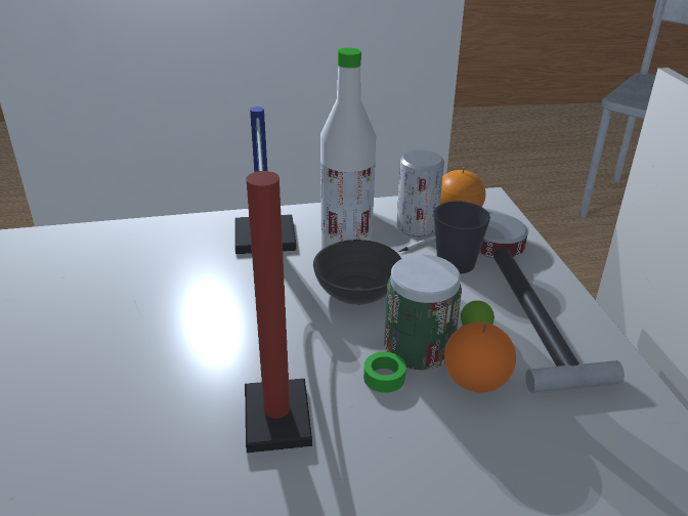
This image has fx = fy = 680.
**Does the camera see the can at [419, 191] at a greater distance than the ball at [477, 312]?
A. No
B. Yes**
B.

**Which is at less depth: the spot at [420, 168] or the jar at [422, 309]?
A. the spot at [420, 168]
B. the jar at [422, 309]**
B.

**how much further back is the spot at [220, 180] compared to the spot at [388, 264]
A. 1660 mm
B. 888 mm
C. 475 mm**
C.

